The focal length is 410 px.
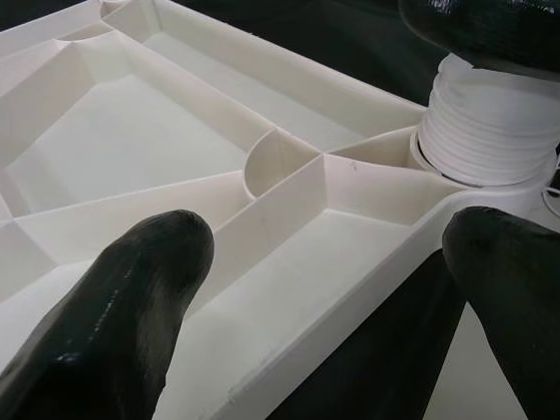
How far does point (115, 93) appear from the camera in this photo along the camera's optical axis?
0.995 feet

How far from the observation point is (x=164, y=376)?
79mm

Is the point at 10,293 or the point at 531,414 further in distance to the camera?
the point at 10,293

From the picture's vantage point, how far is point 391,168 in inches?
6.51

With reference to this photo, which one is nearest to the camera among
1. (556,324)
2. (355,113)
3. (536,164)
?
(556,324)

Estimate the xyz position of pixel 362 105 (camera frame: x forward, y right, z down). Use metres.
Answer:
(0.221, 0.046, -0.058)

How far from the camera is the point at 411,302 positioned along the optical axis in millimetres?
168

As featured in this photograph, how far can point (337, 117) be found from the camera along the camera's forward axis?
237 mm

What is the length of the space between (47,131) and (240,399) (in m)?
0.24

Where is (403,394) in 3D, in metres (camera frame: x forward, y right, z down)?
(0.147, 0.045, 0.067)

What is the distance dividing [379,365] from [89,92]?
11.15 inches

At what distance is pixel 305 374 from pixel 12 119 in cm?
25.2

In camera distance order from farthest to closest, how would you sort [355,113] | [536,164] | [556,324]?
1. [355,113]
2. [536,164]
3. [556,324]

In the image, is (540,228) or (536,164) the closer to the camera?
(540,228)

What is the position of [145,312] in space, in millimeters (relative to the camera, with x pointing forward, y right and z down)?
(67, -22, 17)

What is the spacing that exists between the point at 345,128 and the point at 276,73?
68 mm

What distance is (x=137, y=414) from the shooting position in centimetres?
6.6

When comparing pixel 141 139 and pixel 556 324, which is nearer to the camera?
pixel 556 324

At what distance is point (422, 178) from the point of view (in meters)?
0.16

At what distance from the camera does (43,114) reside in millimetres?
281

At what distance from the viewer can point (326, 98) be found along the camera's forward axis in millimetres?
240

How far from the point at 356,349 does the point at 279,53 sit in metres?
0.19

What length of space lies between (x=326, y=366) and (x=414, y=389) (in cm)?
3.3
